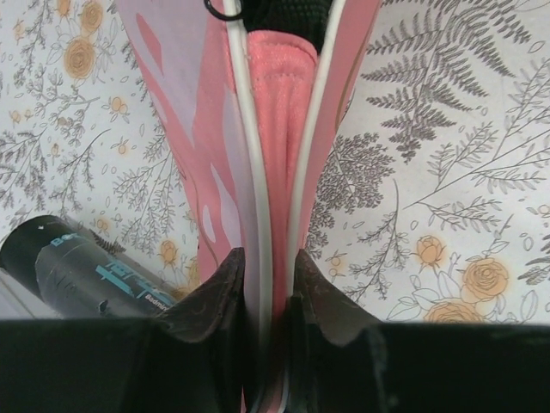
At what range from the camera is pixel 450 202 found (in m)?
0.250

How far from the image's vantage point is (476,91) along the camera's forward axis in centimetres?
24.0

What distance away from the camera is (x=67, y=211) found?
0.380 m

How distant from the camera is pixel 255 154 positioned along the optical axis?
0.091 metres

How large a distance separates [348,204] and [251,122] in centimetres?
19.5

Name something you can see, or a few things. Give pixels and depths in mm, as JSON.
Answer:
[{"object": "black tube", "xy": [78, 269], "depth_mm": 306}, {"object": "pink racket bag", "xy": [281, 113], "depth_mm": 93}, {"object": "floral cloth", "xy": [496, 155], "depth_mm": 238}]

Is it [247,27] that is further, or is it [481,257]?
[481,257]

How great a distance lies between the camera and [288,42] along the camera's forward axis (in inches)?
3.68

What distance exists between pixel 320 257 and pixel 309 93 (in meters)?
0.201

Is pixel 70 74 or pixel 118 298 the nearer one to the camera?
pixel 118 298

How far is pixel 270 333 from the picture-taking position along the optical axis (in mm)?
95

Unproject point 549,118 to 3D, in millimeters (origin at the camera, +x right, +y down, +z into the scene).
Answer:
(171, -55, 226)

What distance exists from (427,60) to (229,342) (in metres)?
0.240

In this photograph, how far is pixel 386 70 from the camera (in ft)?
0.851

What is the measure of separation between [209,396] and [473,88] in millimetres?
250

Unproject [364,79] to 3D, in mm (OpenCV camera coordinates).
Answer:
(64, -91, 265)

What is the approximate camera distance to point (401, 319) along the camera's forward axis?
0.267m
